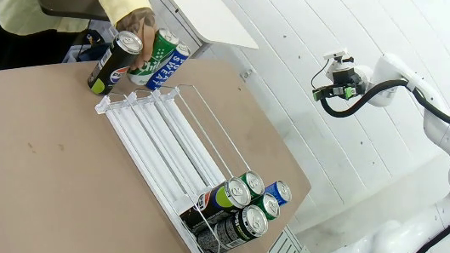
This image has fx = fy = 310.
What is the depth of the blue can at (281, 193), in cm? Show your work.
Actual size ≈ 5.0 cm
Opposite edges: (272, 184), (289, 200)
Apparent size = √((289 − 272)² + (200 − 184)²) = 23 px
Depth = focal length × actual size / apparent size = 310 × 5.0 / 23 = 67.4 cm
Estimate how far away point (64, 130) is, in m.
0.490
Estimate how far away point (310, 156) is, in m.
2.098
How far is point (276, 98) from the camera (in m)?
2.117
